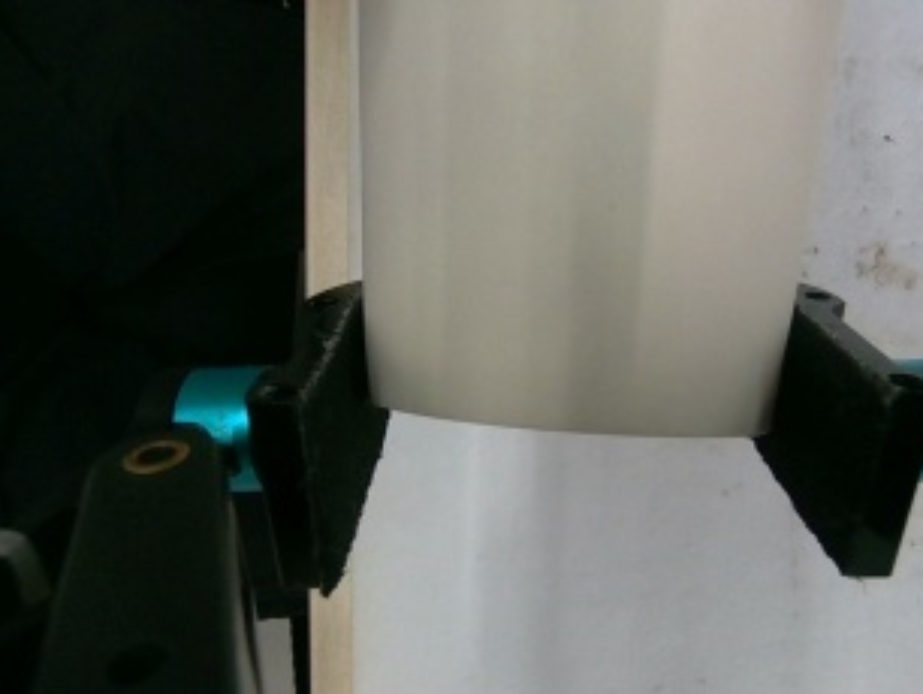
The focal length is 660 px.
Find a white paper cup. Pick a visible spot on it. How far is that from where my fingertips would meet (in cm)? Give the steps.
Where the fingertips would meet: at (564, 399), depth ≈ 11.2 cm
White paper cup: at (589, 128), depth ≈ 5.8 cm
Forward = object depth - fingertip depth = 5.8 - 11.2 = -5.4 cm
Right of the fingertips ≈ -0.2 cm
Down from the fingertips ≈ -2.7 cm
Straight-line distance = √(forward² + right² + down²) = √((-5.4)² + (-0.2)² + (-2.7)²) = 6.0 cm
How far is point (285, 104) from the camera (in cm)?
34.9
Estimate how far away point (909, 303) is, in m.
0.21
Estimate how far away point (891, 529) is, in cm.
6.5
